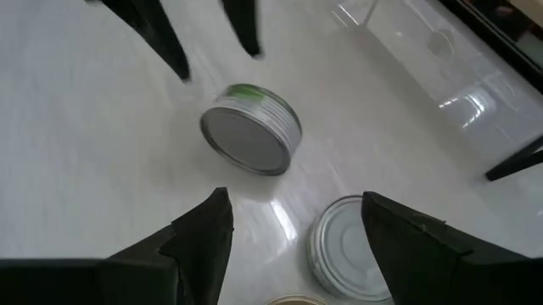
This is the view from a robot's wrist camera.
- finger-to-can at (249,126) gap: 11 cm
